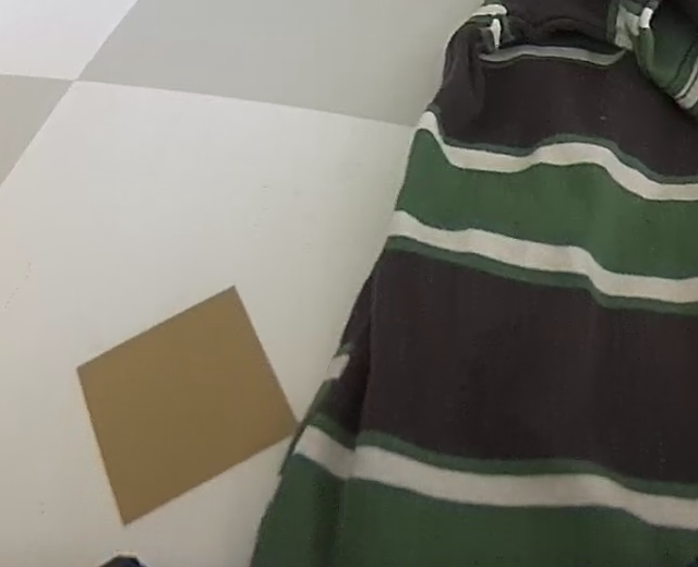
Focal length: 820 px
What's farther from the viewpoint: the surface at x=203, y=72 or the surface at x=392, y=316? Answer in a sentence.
The surface at x=203, y=72 is further away.
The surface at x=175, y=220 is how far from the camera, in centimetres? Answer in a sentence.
It's 21.0 cm away.
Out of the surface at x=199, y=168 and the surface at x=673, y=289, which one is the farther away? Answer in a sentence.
The surface at x=199, y=168 is the more distant one.
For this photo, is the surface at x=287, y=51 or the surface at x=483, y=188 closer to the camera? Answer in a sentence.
The surface at x=483, y=188 sits closer.
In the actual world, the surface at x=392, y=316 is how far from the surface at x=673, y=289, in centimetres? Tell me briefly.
Roughly 6.7 cm.
